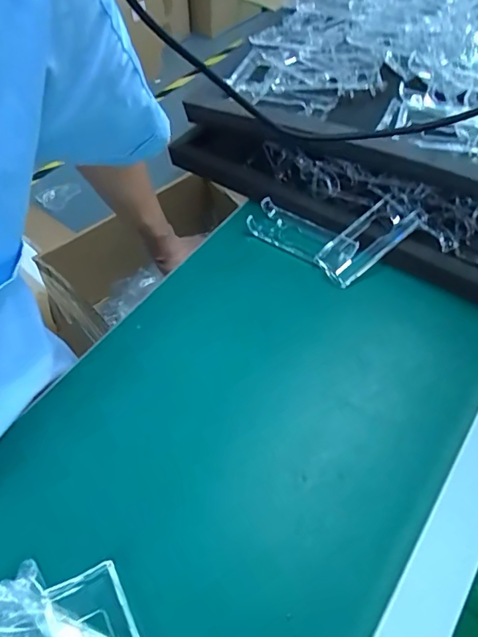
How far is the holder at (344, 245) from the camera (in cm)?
48.3
